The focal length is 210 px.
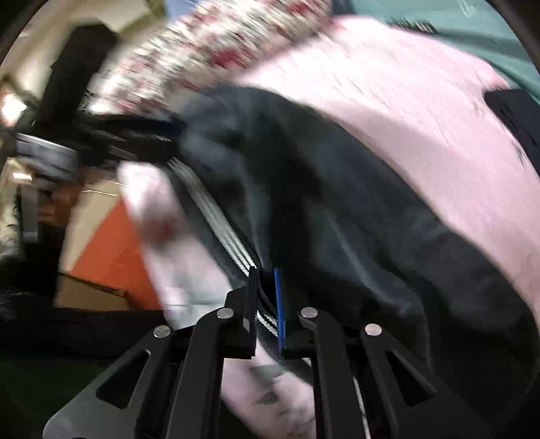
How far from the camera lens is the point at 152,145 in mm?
111

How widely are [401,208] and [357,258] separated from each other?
0.188 feet

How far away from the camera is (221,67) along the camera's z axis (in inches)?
15.18

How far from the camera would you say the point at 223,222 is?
0.561 feet

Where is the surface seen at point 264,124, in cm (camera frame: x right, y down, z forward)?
(-0.4, -10.4, 21.0)

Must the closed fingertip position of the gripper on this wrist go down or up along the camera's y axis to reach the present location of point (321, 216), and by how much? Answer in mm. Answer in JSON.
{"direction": "up", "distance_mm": 39}

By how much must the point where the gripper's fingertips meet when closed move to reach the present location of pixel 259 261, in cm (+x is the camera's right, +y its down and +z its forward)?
(-0.7, -0.7, 1.7)

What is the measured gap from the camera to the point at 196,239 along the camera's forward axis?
203mm

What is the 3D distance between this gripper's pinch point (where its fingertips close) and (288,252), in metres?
0.025

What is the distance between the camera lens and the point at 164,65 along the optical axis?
0.349 meters

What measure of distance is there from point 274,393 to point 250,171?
185 millimetres

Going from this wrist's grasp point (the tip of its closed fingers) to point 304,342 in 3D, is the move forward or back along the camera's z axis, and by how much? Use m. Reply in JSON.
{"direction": "back", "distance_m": 0.067}

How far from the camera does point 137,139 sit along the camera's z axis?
10.1cm

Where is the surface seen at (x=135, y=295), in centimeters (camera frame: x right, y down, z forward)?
(-90.5, 51.6, 113.8)

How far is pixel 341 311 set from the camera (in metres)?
0.117

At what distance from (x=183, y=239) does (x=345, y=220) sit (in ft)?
0.530

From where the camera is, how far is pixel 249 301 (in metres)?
0.085

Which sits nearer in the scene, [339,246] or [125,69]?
[339,246]

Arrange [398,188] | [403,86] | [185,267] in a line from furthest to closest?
[403,86], [185,267], [398,188]

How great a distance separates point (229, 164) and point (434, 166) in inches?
8.92

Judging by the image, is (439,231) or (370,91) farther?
(370,91)

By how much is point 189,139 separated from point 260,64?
0.343 meters

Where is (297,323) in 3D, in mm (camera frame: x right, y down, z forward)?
(11, 39, 72)

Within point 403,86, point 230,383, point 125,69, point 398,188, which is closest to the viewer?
point 230,383

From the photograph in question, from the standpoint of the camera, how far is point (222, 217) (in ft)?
0.569

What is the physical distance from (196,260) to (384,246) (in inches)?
6.47

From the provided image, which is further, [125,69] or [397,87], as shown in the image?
[125,69]
